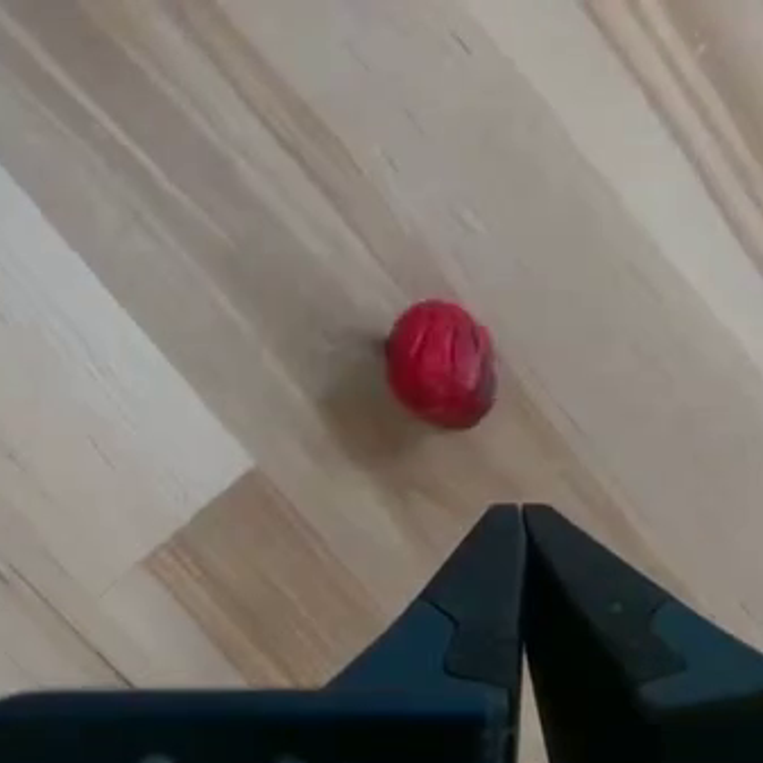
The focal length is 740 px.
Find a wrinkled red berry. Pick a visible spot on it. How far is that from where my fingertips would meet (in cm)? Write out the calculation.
Where the fingertips would meet: pixel (526, 536), depth ≈ 10.9 cm
Wrinkled red berry: pixel (440, 349), depth ≈ 13.7 cm
Forward = object depth − fingertip depth = 13.7 − 10.9 = 2.8 cm
Right of the fingertips ≈ -1.3 cm
Down from the fingertips ≈ -3.0 cm
Distance = √(forward² + right² + down²) = √(2.8² + (-1.3)² + (-3.0)²) = 4.3 cm
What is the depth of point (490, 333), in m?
0.142
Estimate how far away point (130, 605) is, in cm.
14.8
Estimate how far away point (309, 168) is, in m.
0.141
